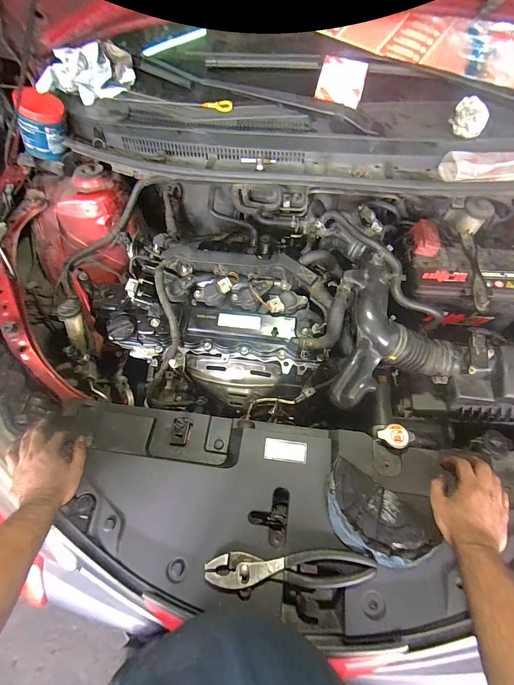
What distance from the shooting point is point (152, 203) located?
0.89 meters

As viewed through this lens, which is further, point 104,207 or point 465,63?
point 104,207

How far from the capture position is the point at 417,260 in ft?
2.08

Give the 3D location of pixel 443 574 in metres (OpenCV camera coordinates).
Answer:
(0.268, 0.333, 0.448)

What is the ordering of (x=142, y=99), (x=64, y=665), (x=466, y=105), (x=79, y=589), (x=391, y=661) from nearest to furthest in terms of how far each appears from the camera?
(x=391, y=661) → (x=79, y=589) → (x=466, y=105) → (x=142, y=99) → (x=64, y=665)

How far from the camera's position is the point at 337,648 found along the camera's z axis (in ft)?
1.42

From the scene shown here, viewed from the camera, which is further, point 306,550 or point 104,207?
point 104,207

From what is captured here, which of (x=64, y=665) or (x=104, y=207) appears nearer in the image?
(x=104, y=207)

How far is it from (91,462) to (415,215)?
96.5 centimetres

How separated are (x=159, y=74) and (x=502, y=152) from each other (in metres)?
0.77

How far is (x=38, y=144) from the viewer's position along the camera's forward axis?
713 mm

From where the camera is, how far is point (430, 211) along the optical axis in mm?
838

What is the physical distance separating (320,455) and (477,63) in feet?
2.74

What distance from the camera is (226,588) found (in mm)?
447

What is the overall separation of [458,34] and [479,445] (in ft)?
2.71

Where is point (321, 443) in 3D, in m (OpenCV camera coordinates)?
(0.112, 0.175, 0.543)

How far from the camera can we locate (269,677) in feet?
0.86

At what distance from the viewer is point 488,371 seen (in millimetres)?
561

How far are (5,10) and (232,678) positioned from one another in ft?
3.41

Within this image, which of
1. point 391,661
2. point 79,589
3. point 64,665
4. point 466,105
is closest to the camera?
point 391,661

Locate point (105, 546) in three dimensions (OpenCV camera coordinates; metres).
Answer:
(-0.237, 0.319, 0.486)

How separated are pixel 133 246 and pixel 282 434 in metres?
0.63

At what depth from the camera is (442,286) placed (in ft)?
2.02
